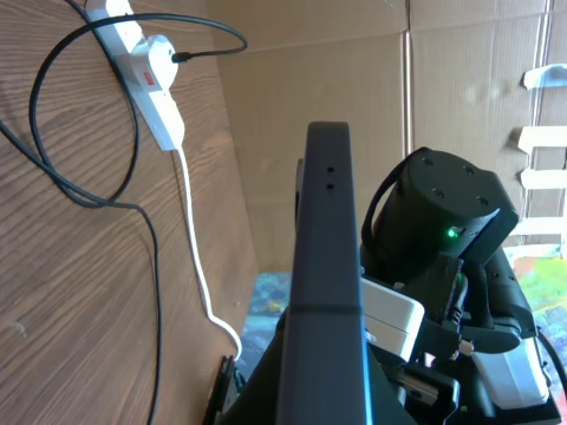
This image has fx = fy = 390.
Query: please estimate depth for the surface at [386, 136]
Measure in inches. Digits only.
Result: 37.8
Query: Checking: how far is the surface at [88, 126] from the surface at [478, 281], in inches? Digits only.
Result: 15.2
Query: Find the depth of the surface at [406, 125]. Measure in inches. Digits only.
Result: 37.2
Query: how far is it the surface at [15, 344] to the surface at [73, 358]
Measure in inches. Digits only.
Result: 2.6
Query: Camera-to-surface at [282, 298] range, in inches? Digits only.
Result: 45.7
Query: Which object has the greater depth, the surface at [88, 126] or the surface at [15, 344]?
Result: surface at [88, 126]
Query: Tell me the distance between the surface at [386, 136] and the surface at [282, 298]. Measure in inches. Digits only.
Result: 22.0
